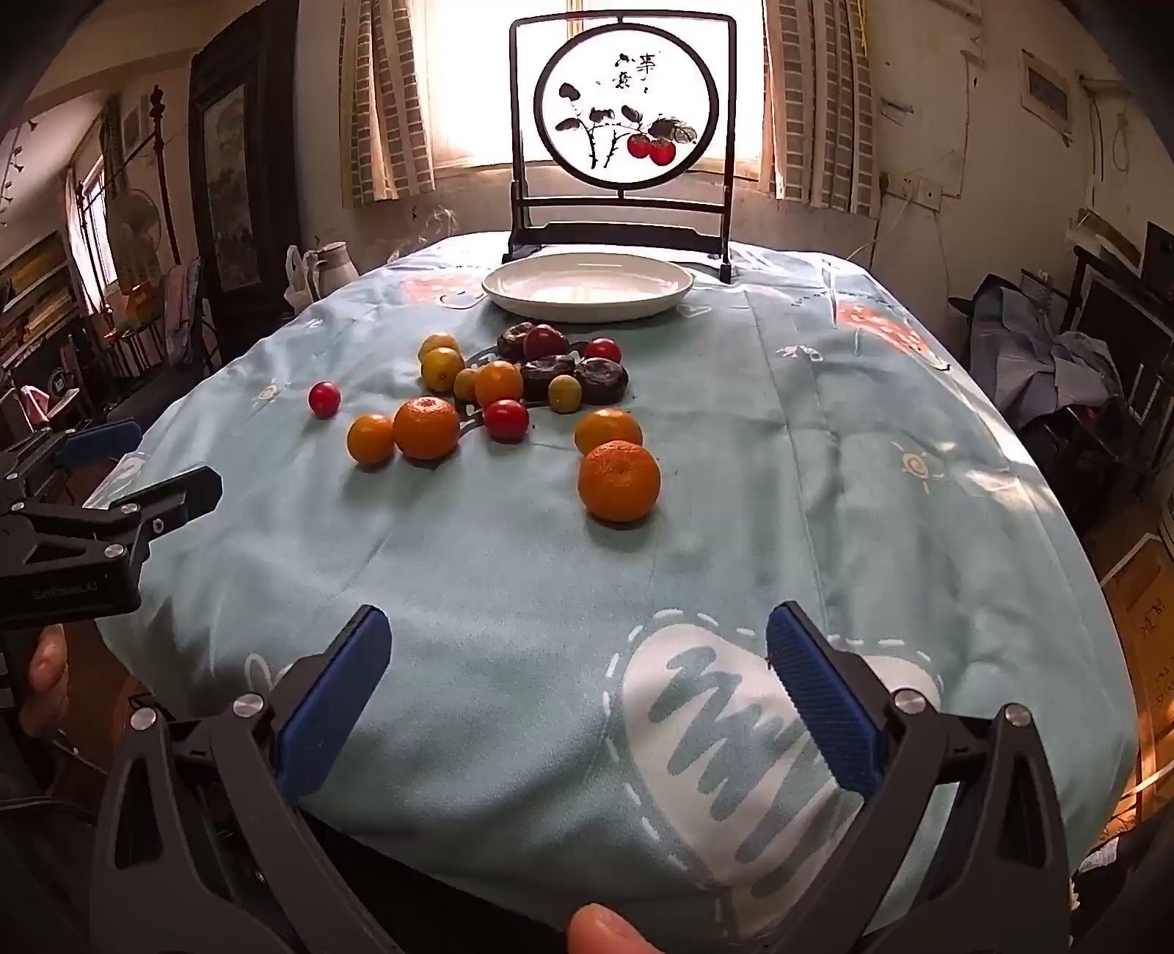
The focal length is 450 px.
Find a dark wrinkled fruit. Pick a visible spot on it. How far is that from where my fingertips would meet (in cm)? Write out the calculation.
Where the fingertips would meet: pixel (585, 603), depth ≈ 12.9 cm
Dark wrinkled fruit: pixel (605, 379), depth ≈ 34.0 cm
Forward = object depth − fingertip depth = 34.0 − 12.9 = 21.1 cm
Right of the fingertips ≈ 1.8 cm
Down from the fingertips ≈ -11.3 cm
Distance = √(forward² + right² + down²) = √(21.1² + 1.8² + (-11.3)²) = 24.0 cm
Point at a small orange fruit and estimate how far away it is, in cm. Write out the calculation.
Pixel: (617, 475)
Opposite edges: (578, 475), (659, 487)
Apparent size = √((659 − 578)² + (487 − 475)²) = 82 px
True size ≈ 4.4 cm
Depth = focal length × true size ÷ apparent size = 450 × 4.4 ÷ 82 = 24.1 cm
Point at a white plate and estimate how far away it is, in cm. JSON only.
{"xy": [569, 286], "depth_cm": 55.6}
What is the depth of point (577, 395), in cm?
33.0
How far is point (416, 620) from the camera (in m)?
0.192
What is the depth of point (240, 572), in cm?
20.7
